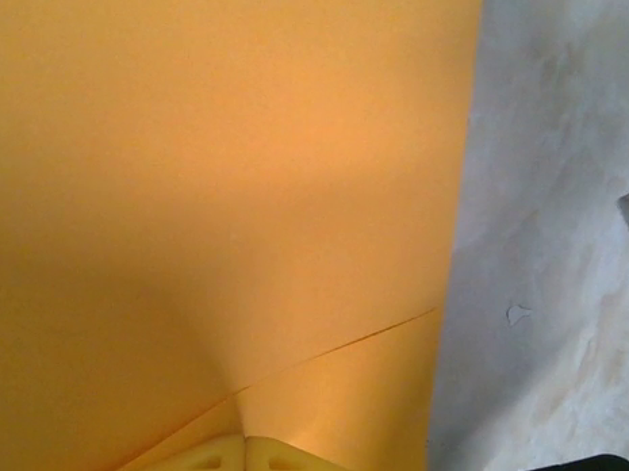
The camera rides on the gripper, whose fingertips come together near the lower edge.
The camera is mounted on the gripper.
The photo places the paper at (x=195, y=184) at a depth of 75 mm.
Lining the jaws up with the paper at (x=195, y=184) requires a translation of 7 mm to the left and 50 mm up.
